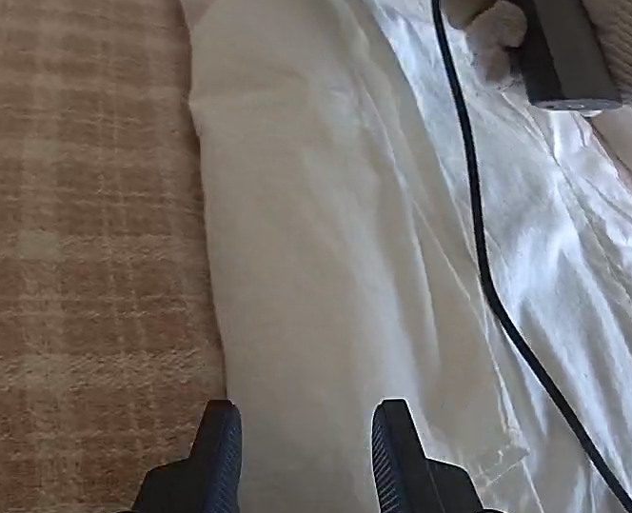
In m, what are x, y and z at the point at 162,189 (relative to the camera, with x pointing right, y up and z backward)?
(-0.051, 0.022, -0.188)

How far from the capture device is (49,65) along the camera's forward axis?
0.663 feet

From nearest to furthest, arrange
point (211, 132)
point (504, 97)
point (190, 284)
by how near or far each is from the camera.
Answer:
point (190, 284), point (211, 132), point (504, 97)

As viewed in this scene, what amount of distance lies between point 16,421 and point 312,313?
3.48 inches

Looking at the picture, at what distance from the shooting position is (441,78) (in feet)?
1.128

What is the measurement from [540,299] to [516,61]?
0.107 m

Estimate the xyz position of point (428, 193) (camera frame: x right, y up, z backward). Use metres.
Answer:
(0.047, 0.026, -0.240)

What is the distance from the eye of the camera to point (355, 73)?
0.871ft

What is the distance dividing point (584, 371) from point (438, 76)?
199 millimetres

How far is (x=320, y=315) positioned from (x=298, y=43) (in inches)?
5.60

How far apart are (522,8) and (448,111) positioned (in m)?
0.091

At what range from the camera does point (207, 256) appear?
0.181m

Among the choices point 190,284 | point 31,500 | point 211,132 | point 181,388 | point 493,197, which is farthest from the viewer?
point 493,197

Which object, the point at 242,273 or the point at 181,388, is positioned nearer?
the point at 181,388

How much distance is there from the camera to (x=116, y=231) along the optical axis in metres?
0.171

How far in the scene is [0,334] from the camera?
0.137 metres

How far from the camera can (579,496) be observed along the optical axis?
7.25 inches

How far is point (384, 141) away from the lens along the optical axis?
241 millimetres

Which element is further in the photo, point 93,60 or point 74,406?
point 93,60

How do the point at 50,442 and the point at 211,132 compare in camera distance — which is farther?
the point at 211,132

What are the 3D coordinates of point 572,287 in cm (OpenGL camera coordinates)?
(12.5, -1.5, -26.7)

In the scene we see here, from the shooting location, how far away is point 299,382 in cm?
15.9

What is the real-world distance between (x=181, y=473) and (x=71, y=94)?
0.520 ft
